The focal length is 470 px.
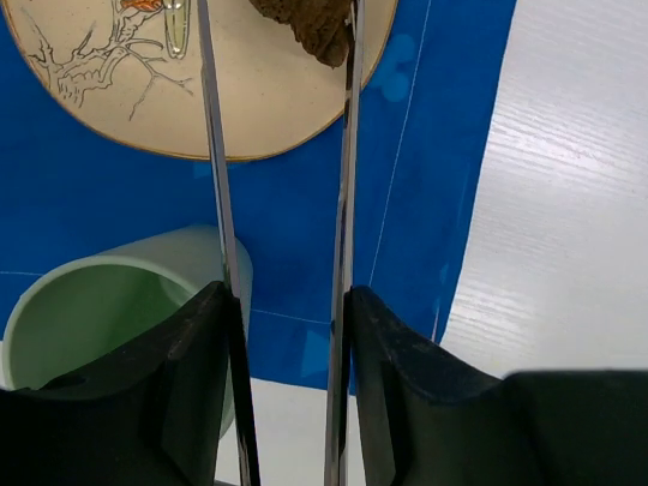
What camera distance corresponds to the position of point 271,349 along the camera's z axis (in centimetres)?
29.7

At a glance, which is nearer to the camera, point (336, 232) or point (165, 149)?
point (165, 149)

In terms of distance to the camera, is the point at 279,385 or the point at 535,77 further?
the point at 279,385

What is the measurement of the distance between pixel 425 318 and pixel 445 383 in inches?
8.76

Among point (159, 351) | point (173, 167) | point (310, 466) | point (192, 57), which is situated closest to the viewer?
point (159, 351)

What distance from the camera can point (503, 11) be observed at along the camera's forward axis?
0.252m

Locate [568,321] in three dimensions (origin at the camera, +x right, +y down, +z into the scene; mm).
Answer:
(156, 50, 302)

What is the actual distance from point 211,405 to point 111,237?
210 millimetres

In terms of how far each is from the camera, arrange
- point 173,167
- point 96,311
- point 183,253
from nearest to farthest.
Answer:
point 183,253, point 96,311, point 173,167

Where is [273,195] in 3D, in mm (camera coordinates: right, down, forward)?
(-30, -28, 274)

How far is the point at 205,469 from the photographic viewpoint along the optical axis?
0.098 metres

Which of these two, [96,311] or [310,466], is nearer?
[96,311]

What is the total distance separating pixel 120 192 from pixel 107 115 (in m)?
0.047

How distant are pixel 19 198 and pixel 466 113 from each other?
266 millimetres

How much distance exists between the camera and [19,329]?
164 millimetres

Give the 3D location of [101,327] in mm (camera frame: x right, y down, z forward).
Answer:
(-103, 39, 214)

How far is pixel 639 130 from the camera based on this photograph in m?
0.274

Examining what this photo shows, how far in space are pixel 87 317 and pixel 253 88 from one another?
0.143m

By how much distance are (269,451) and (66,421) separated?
0.303 m

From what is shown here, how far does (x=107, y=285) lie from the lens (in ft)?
0.696

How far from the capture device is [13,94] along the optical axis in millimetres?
260

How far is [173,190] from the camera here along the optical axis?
10.85 inches

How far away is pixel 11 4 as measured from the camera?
0.756 ft
